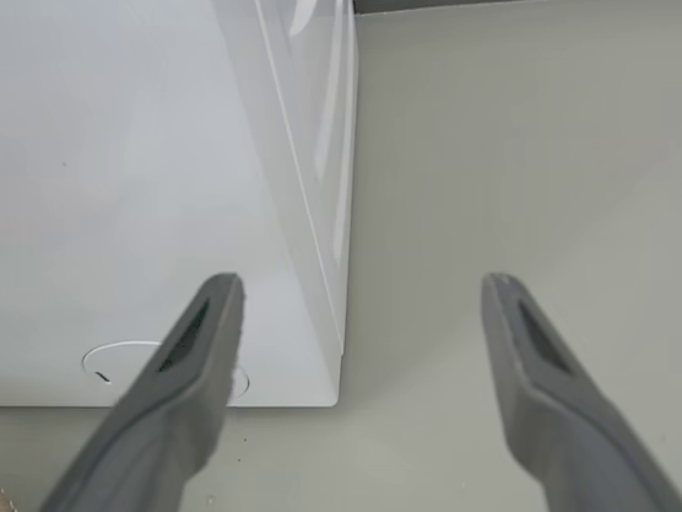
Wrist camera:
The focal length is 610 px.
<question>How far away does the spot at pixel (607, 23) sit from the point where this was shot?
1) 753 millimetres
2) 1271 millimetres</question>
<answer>1)</answer>
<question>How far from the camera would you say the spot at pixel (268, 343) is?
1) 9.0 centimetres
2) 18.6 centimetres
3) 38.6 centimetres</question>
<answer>3)</answer>
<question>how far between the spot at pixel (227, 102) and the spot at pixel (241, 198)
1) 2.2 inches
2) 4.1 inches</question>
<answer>1)</answer>
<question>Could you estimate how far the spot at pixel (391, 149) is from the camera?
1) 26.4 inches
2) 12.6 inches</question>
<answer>1)</answer>
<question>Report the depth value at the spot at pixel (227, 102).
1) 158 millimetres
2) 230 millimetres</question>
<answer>2)</answer>
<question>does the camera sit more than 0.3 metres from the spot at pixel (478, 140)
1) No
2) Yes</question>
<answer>2)</answer>
